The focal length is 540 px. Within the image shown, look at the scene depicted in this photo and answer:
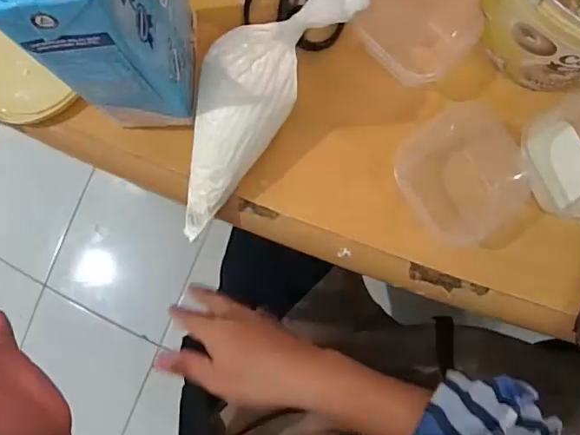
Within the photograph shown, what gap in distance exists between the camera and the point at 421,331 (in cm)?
61.2

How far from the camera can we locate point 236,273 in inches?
24.93

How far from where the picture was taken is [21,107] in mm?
388

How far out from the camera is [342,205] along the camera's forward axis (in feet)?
1.211

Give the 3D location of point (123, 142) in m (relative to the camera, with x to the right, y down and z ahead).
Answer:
(-0.126, -0.055, 0.388)

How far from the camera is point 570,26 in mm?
252

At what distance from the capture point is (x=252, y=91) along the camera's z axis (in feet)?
1.039

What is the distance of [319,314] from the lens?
0.588 meters

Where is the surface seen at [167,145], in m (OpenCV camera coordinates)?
(-0.091, -0.053, 0.389)

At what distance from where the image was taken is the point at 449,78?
0.368 m

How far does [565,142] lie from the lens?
1.154ft
